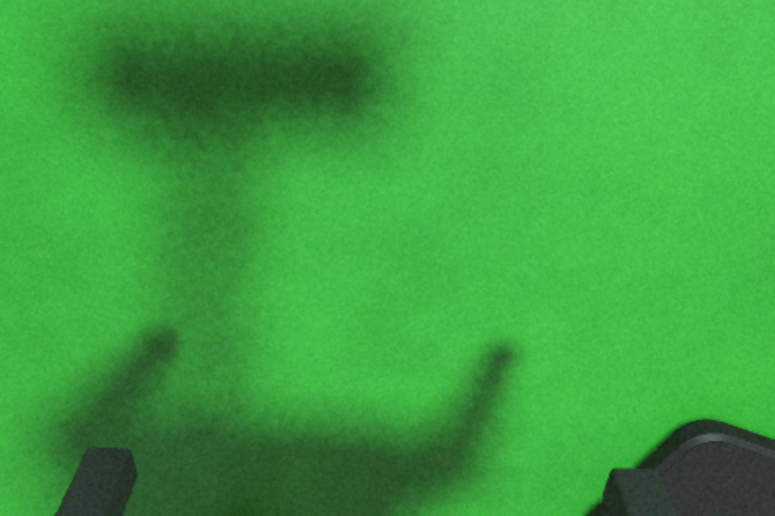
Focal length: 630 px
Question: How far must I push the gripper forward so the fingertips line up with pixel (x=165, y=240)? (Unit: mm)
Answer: about 66 mm

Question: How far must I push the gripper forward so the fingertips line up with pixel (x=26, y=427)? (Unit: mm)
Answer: about 69 mm

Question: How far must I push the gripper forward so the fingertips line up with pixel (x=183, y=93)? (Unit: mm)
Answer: about 65 mm

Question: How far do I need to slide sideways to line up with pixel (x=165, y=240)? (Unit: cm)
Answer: left: 5.8 cm

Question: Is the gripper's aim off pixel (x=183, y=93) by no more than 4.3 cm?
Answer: no

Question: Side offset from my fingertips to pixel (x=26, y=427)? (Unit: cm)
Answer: left: 12.2 cm

